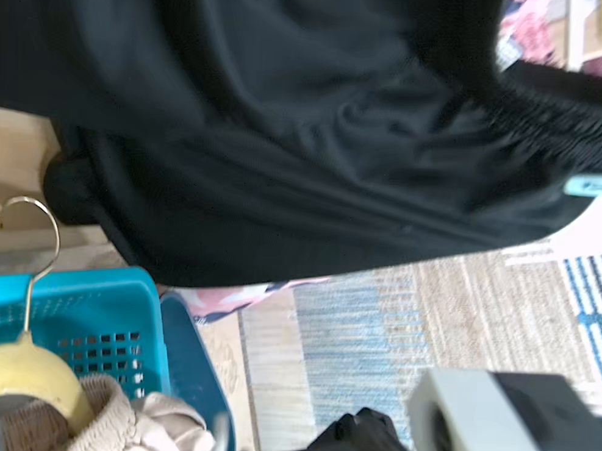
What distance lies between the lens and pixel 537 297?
0.70m

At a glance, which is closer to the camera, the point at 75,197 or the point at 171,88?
the point at 171,88

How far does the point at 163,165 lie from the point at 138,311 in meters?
0.11

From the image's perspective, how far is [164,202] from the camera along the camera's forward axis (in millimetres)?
318

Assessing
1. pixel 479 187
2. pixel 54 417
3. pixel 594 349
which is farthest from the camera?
pixel 594 349

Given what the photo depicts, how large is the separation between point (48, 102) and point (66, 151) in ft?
0.23

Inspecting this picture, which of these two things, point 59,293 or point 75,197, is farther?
point 75,197

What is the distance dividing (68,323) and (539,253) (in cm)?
63.9

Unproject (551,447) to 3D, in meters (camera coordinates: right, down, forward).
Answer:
(0.067, 0.058, 0.150)

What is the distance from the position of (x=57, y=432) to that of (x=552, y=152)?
325 mm

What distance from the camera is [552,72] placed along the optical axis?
0.28 m

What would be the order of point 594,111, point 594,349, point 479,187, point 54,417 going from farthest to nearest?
point 594,349 > point 479,187 > point 594,111 > point 54,417

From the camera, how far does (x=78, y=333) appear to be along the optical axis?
0.30 m

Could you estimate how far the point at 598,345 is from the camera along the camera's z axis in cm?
71.5

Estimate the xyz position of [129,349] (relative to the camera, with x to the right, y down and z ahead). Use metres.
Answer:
(-0.133, 0.091, 0.305)

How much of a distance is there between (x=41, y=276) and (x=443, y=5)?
263mm

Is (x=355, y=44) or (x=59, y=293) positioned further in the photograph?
(x=355, y=44)

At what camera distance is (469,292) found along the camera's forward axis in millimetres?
709

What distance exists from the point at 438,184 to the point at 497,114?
0.05 metres

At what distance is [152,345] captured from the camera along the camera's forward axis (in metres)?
0.30

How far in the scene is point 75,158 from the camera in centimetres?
30.6

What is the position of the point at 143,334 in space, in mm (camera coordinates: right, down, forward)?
(-121, 79, 304)

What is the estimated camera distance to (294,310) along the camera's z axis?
0.74 metres
